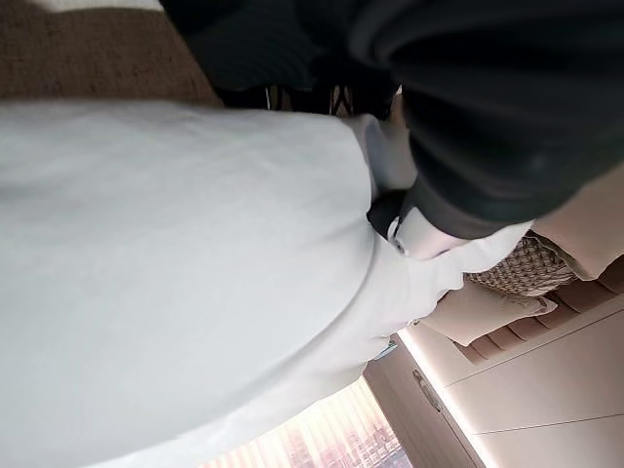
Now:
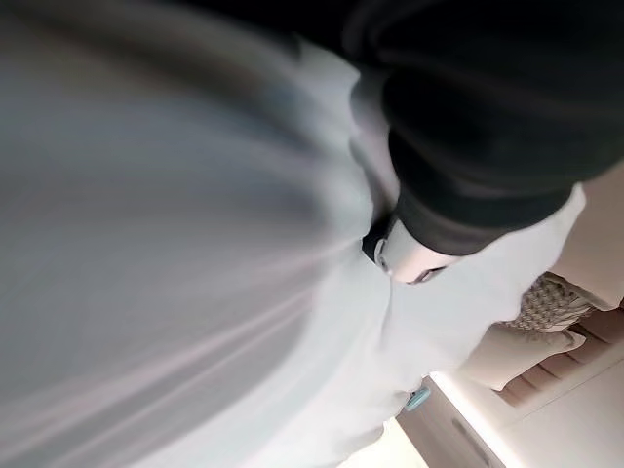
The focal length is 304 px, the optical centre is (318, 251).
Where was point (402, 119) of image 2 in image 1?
on the gripper
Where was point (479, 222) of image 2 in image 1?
on the gripper
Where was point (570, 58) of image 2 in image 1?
on the gripper
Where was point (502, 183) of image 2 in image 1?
on the gripper
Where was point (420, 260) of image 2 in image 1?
on the gripper
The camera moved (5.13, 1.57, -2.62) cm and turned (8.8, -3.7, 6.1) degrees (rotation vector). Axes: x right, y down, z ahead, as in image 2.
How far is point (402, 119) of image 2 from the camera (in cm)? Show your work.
Same point in image 1: it moves with the camera, so can't triangulate
Depth ~ 6.0 cm
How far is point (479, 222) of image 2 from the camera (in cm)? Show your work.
Same point in image 1: it moves with the camera, so can't triangulate
Depth ~ 6.9 cm
